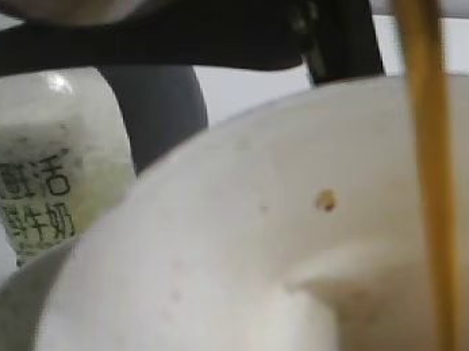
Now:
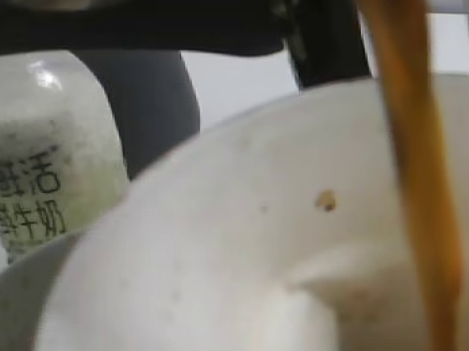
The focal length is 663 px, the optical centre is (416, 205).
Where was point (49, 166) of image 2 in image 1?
[59, 169]
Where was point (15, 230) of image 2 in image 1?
[25, 232]
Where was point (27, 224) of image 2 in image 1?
[37, 227]
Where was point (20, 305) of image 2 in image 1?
[31, 308]
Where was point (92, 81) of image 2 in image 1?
[103, 85]
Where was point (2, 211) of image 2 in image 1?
[12, 213]
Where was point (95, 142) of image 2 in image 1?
[105, 145]
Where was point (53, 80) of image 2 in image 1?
[64, 83]
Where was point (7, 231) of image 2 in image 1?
[17, 233]
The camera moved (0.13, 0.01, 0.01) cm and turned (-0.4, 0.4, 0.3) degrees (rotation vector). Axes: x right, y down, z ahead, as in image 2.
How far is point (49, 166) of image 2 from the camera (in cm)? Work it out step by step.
Same point in image 1: (59, 169)
Lens distortion: small
Corrected for the turn = (59, 169) rotated by (0.4, -0.4, -0.3) degrees = (53, 166)
Parallax in x = 53 - 49 = 4 px, too small to triangulate
Depth ≈ 24.7 cm
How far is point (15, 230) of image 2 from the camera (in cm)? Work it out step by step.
Same point in image 1: (25, 232)
Lens distortion: too large to triangulate
Depth ≈ 25.7 cm
